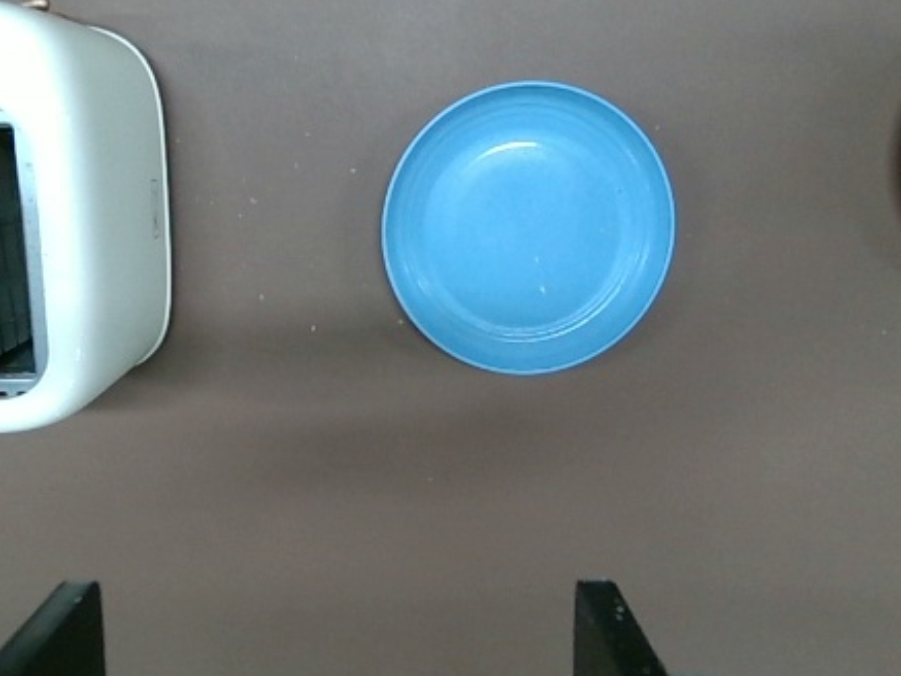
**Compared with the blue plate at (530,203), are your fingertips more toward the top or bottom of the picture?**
bottom

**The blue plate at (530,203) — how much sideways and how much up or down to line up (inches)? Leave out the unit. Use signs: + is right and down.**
+4.1, -3.6

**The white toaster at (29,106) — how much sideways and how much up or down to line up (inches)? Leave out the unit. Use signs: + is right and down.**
-6.5, -5.3

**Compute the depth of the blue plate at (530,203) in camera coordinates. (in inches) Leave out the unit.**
21.7

